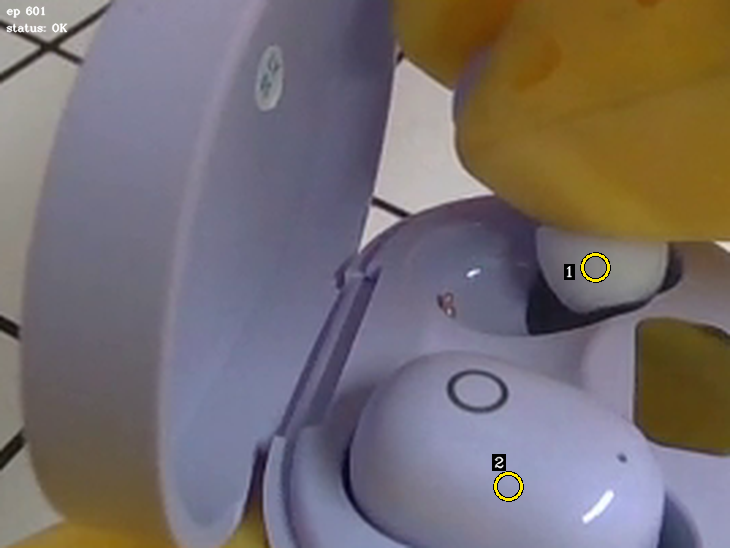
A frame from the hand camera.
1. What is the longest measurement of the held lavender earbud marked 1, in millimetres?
11 millimetres
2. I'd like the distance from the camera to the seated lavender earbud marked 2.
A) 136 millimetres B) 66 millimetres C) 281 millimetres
B) 66 millimetres
